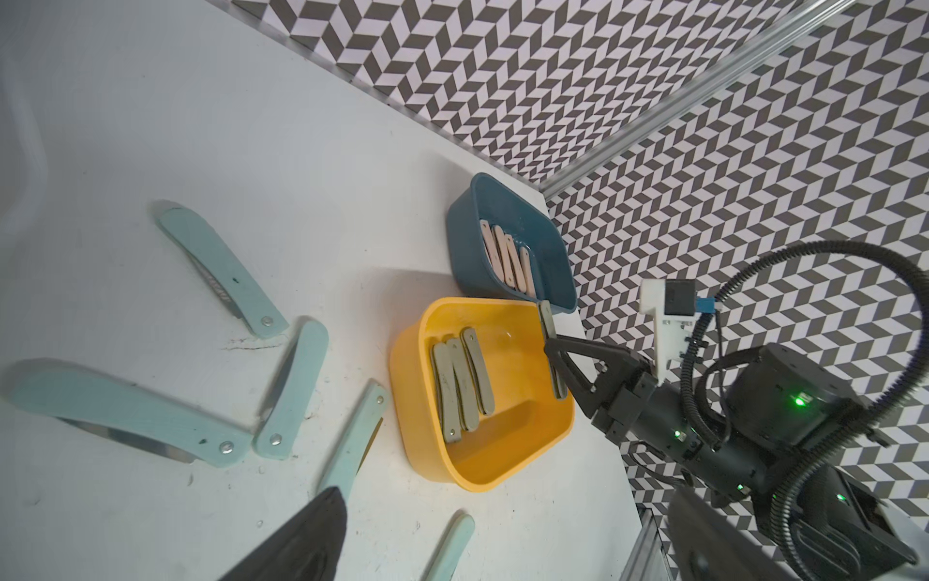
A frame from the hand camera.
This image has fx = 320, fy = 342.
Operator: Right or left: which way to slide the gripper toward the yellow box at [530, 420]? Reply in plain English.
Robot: Relative to the end effector, the yellow box falls on the right.
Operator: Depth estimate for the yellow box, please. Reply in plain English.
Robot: The z-distance from the camera to the yellow box is 0.445m.
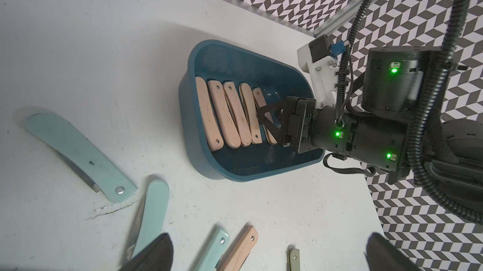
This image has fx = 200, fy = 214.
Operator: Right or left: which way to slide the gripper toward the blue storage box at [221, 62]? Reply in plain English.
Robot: Relative to the end effector, the blue storage box falls on the left.
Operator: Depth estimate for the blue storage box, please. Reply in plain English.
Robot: The z-distance from the camera to the blue storage box is 0.288m.
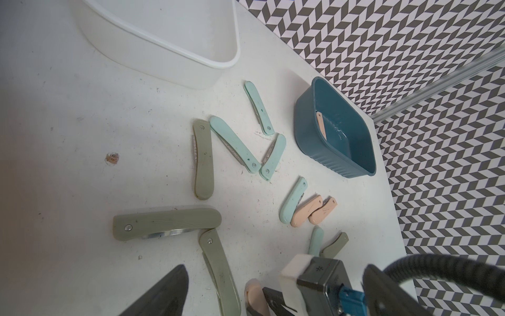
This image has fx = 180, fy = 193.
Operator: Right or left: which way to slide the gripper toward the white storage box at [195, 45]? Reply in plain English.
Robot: Relative to the end effector, the white storage box falls on the left.
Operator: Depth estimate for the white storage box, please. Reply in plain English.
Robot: The z-distance from the camera to the white storage box is 0.275m.
